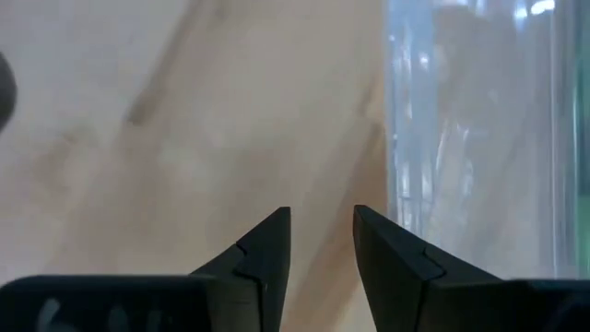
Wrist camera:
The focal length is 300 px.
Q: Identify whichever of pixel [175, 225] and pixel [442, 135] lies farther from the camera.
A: pixel [442, 135]
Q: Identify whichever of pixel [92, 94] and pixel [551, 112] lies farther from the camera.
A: pixel [551, 112]
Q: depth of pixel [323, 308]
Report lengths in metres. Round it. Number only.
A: 0.14
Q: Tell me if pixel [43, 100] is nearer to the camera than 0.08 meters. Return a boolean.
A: False
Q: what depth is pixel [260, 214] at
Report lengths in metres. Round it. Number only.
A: 0.14
